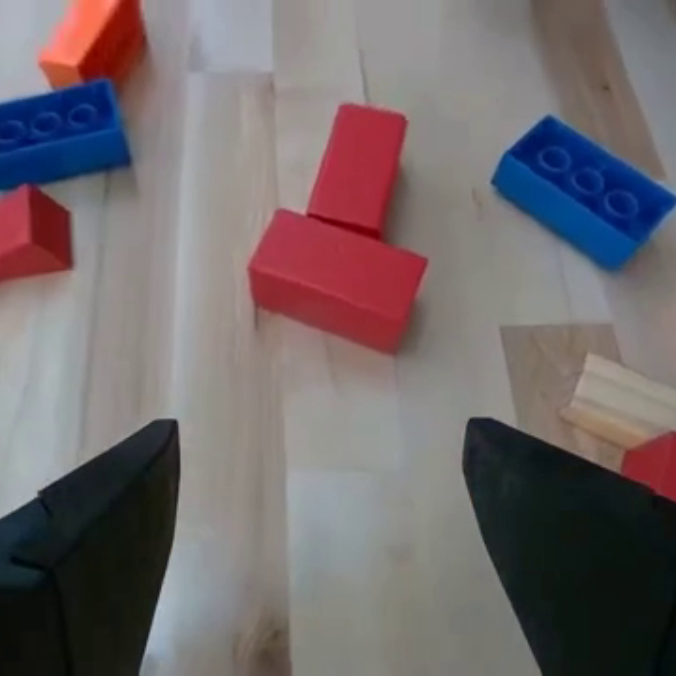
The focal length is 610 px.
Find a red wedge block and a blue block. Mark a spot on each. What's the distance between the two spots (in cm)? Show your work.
Red wedge block: pixel (6, 243), depth ~ 24.0 cm
Blue block: pixel (566, 181), depth ~ 25.0 cm
Offset in the image plane ~ 22.9 cm
Depth offset = 25.0 - 24.0 = 1.0 cm
Straight-line distance = sqrt(offset in the image plane**2 + depth offset**2) = sqrt(22.9**2 + 1.0**2) = 22.9 cm
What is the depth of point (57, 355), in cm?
24.1
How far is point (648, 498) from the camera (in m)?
0.074
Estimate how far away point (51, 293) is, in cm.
25.3
